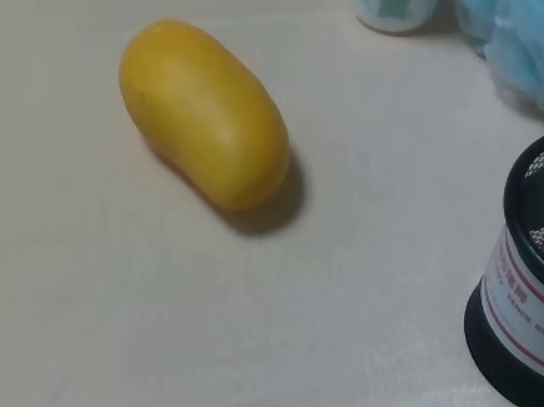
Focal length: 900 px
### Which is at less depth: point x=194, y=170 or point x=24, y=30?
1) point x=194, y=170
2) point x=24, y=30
1) point x=194, y=170

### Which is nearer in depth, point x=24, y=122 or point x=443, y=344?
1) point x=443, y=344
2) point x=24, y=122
1) point x=443, y=344

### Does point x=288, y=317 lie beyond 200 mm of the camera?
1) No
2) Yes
2) Yes

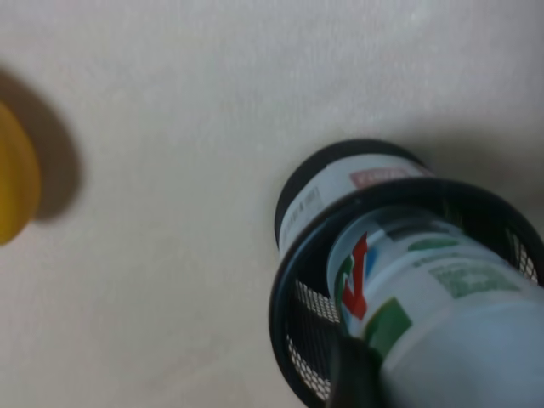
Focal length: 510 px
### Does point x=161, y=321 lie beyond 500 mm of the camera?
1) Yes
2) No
2) No

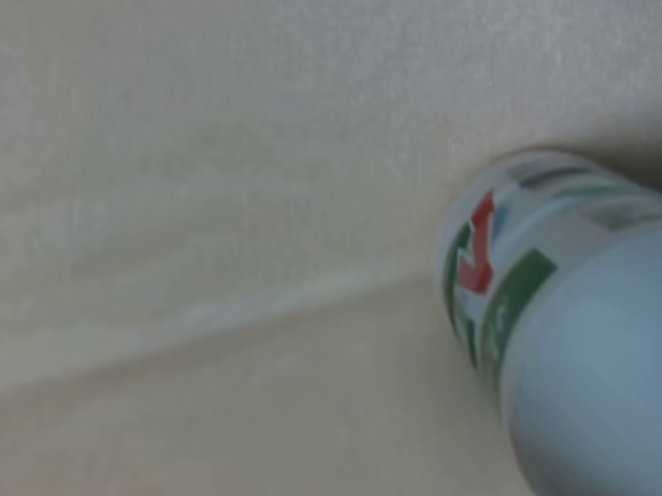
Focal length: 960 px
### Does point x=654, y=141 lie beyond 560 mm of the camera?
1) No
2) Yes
1) No

